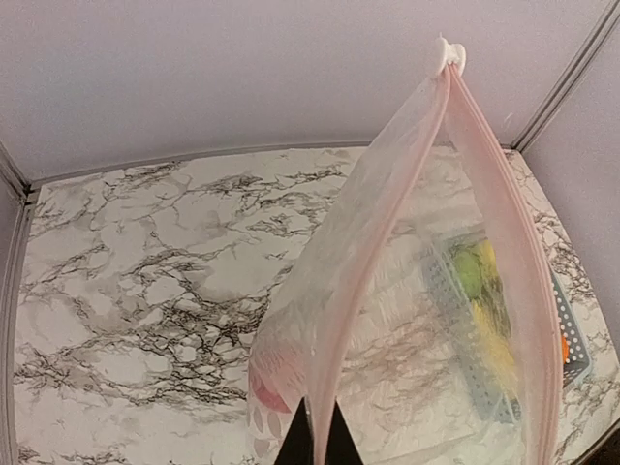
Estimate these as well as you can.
Query: Is pixel (38, 303) more than 0.2 m from where the picture was taken? Return a boolean.
Result: True
Query: Work out how far pixel (395, 358) is from the camera's viewpoint. (Unit: meters)
Result: 0.405 m
Query: Estimate depth: pixel (110, 199). (Unit: meters)
Result: 0.482 m
Query: Could you estimate how far pixel (45, 326) is from the camera? (Unit: meters)
Result: 0.358 m
